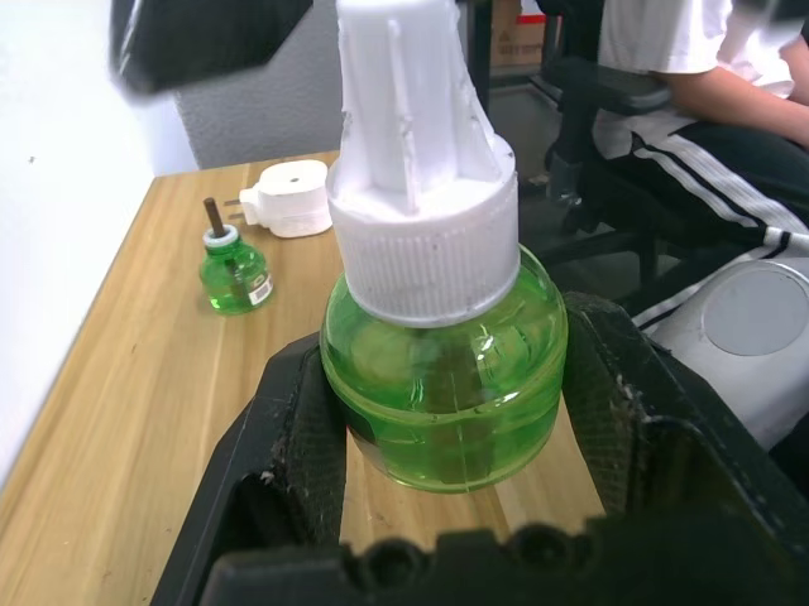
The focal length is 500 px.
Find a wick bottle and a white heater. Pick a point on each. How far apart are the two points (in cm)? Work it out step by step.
Wick bottle: pixel (234, 268), depth ≈ 32.2 cm
White heater: pixel (297, 203), depth ≈ 38.3 cm
Offset across the image ≈ 6.0 cm
Depth offset = 38.3 - 32.2 = 6.1 cm
Total distance = √(offset across the image² + depth offset²) = √(6.0² + 6.1²) = 8.6 cm
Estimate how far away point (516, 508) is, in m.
0.217
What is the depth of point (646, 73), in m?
0.837
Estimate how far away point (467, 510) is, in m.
0.218
